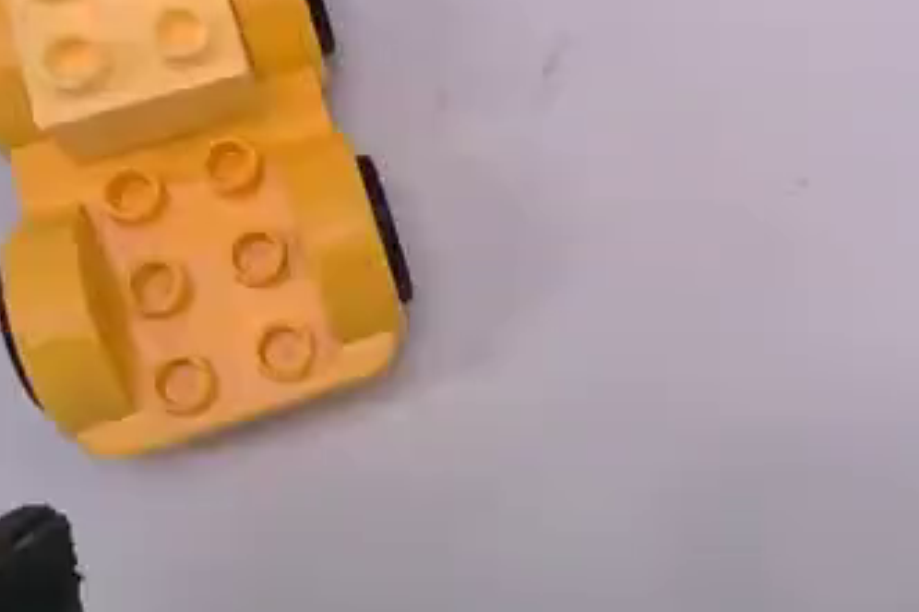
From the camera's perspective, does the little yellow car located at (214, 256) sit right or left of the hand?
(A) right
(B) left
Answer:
(B) left
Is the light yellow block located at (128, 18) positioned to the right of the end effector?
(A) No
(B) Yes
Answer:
(A) No
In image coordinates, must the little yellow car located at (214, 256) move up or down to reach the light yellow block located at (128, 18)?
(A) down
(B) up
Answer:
(B) up
